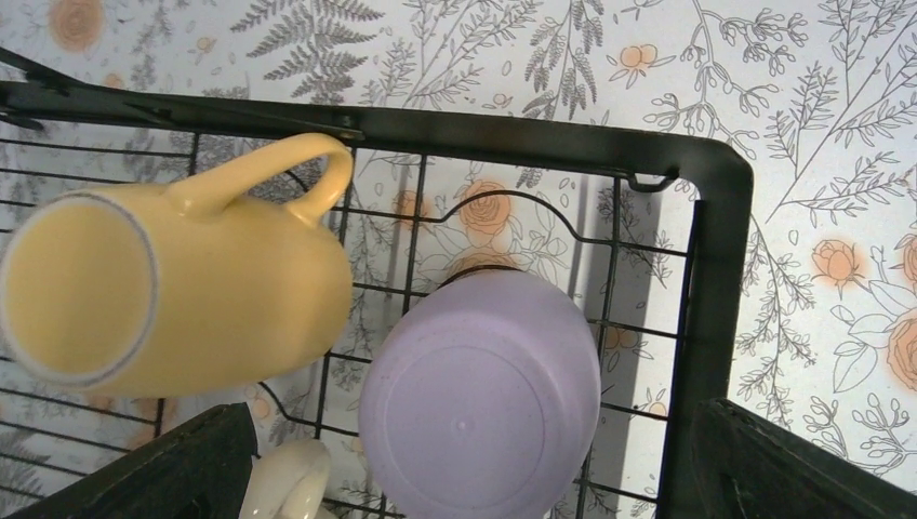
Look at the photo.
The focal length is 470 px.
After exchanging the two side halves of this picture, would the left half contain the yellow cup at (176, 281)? no
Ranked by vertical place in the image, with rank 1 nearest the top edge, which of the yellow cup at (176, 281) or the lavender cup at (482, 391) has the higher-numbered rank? the lavender cup
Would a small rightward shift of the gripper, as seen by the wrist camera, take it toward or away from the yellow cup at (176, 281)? away from
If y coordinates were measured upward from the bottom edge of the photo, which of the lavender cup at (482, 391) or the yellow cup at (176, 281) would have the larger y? the yellow cup
